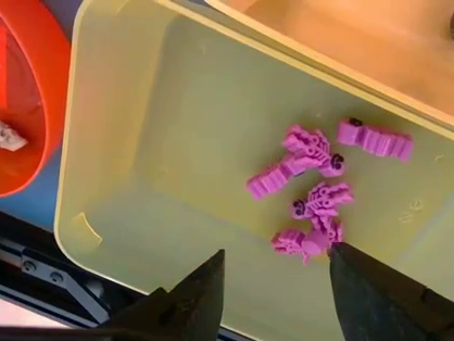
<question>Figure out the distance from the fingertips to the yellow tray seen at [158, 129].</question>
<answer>The yellow tray is 11.8 cm away.</answer>
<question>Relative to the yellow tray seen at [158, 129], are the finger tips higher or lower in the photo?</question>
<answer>The finger tips are lower in the photo.</answer>
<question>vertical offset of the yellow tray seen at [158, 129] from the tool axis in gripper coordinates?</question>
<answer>Move 2.4 cm up.</answer>
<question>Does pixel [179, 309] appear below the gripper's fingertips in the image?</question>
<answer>Yes.</answer>
